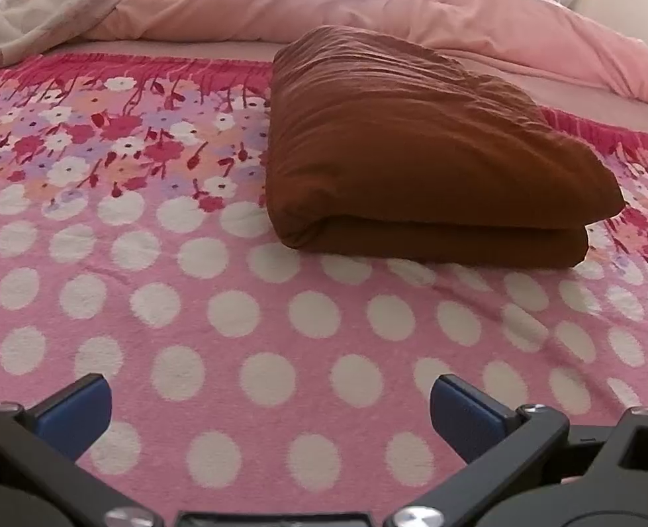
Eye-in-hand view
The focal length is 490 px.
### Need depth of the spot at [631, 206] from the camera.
The distance between the camera and the spot at [631, 206] comes out to 0.532 m.

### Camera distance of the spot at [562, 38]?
The z-distance from the camera to the spot at [562, 38] is 0.922 m.

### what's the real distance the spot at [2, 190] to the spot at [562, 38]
The direct distance between the spot at [2, 190] and the spot at [562, 38] works out to 1.093 m.

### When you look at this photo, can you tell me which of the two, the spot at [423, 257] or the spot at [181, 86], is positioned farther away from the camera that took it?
Comparing the spot at [423, 257] with the spot at [181, 86], the object at greater depth is the spot at [181, 86].

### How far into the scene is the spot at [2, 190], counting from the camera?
The distance between the lens and the spot at [2, 190] is 0.378 m.

